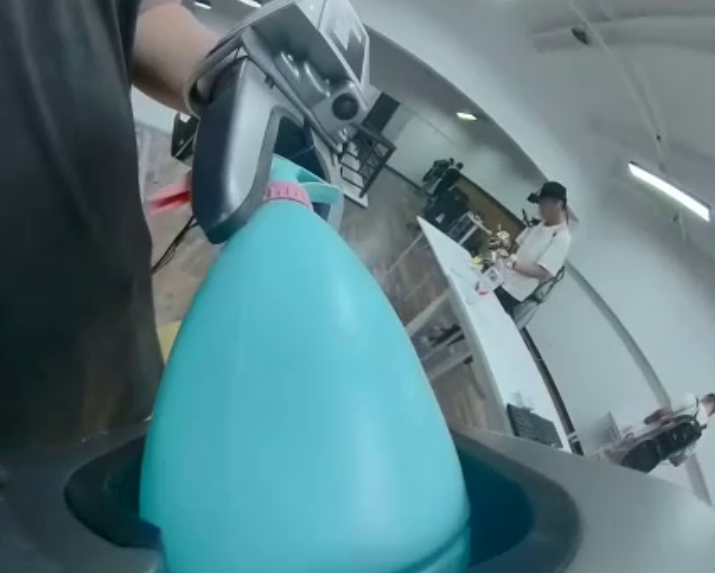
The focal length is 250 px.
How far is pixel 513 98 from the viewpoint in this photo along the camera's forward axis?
3.75 m

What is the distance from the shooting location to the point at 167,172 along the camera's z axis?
218.4 centimetres

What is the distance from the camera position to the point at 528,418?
934 mm

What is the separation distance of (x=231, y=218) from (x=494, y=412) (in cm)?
119.4

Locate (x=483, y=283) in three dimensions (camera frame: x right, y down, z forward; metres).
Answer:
(0.718, -0.016, 1.427)

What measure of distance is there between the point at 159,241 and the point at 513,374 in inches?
97.13

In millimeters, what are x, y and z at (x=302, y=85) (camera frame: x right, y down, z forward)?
(-33, -141, 149)

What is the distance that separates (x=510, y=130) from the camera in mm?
4204

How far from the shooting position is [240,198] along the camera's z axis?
0.308ft

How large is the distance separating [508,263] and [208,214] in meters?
1.57

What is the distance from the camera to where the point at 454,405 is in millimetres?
2278

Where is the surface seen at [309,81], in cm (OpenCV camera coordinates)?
(-2.8, -14.4, 15.0)

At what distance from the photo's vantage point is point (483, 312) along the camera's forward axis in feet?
4.93

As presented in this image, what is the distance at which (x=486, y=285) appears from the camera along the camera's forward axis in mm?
1413

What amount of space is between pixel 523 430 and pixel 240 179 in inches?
47.32

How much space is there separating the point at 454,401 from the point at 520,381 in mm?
1327

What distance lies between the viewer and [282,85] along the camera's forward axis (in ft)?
0.45
